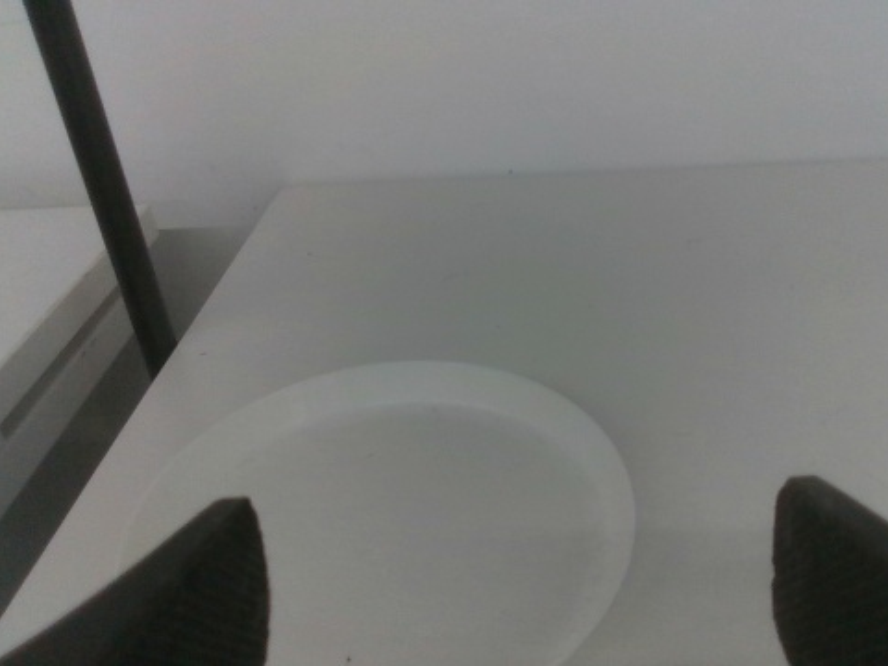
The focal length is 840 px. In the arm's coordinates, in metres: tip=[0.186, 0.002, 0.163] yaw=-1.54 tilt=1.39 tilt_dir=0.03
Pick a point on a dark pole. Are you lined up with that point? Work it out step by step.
Dark pole: pixel (102, 185)
Going straight down, the gripper lands: below the image
Gap right in the image ≈ -0.192 m
Gap up in the image ≈ 0.298 m
Image right, in the arm's axes = (cos(yaw), sin(yaw)) = (cos(-1.54), sin(-1.54)) = (0.031, -1.000)
Image up, in the arm's axes = (-sin(yaw), cos(yaw)) = (1.000, 0.031)
Move = gap right · image right + gap up · image up = -0.192 · (0.031, -1.000) + 0.298 · (1.000, 0.031) = (0.292, 0.201) m
Target = tip + move = (0.186, 0.002) + (0.292, 0.201) = (0.478, 0.203) m
Distance to move = √(0.292² + 0.201²) = 0.354 m
Lined up (within 0.02 m)? 0.354 ≥ 0.02, so no
